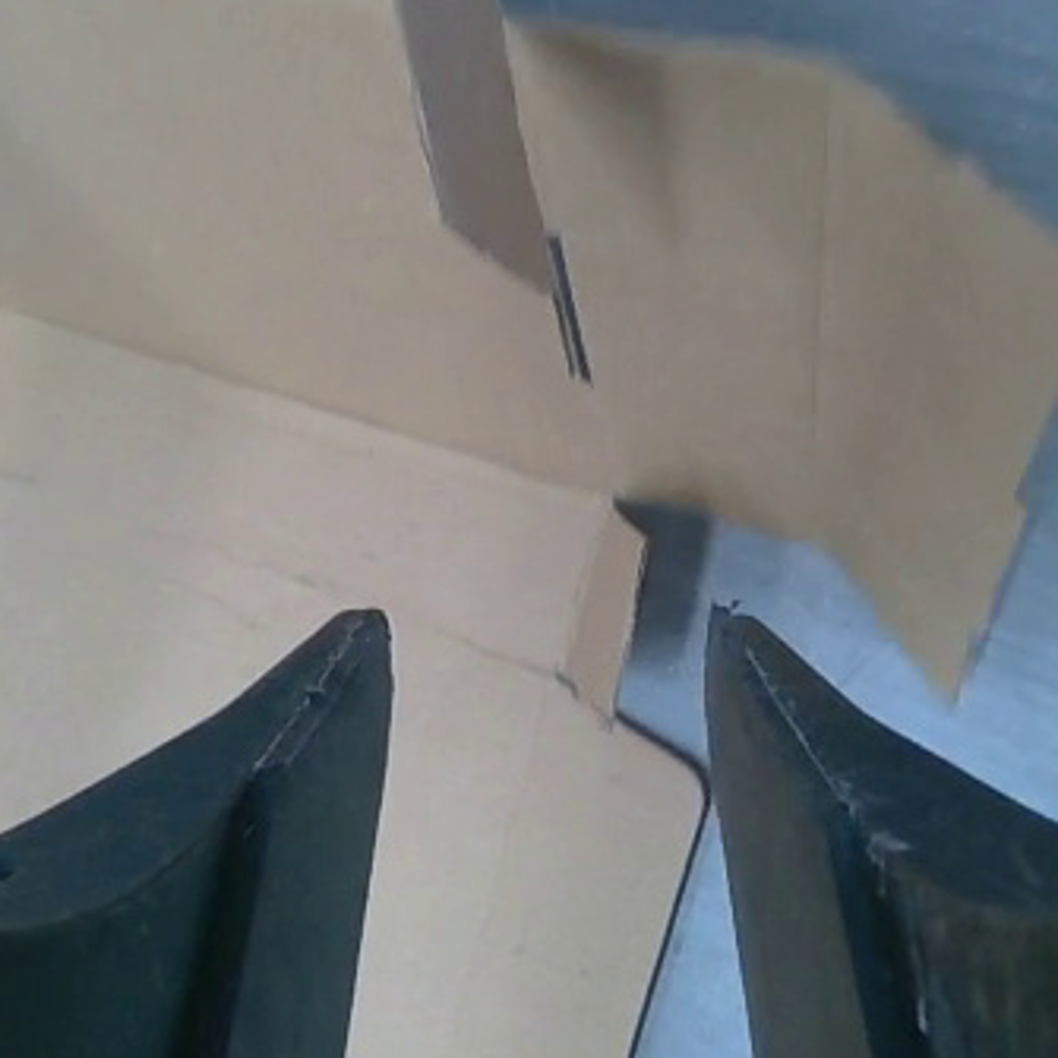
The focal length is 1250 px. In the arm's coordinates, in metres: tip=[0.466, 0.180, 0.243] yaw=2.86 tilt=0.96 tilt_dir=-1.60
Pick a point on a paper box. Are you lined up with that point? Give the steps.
Paper box: at (371, 276)
Where the gripper would land if it went straight down: (807, 570)
Error right in the picture ~ -0.103 m
Error up in the picture ~ 0.079 m
Picture right, in the arm's axes = (cos(yaw), sin(yaw)) = (cos(2.86), sin(2.86)) = (-0.961, 0.278)
Picture up, in the arm's axes = (-sin(yaw), cos(yaw)) = (-0.278, -0.961)
Move = error right * picture right + error up * picture up = -0.103 * (-0.961, 0.278) + 0.079 * (-0.278, -0.961) = (0.077, -0.105) m
New position = tip + move = (0.466, 0.180) + (0.077, -0.105) = (0.543, 0.075) m
Length of the move = sqrt(0.077**2 + (-0.105)**2) = 0.130 m
Lined up (within 0.02 m)? 0.130 >= 0.02, so no
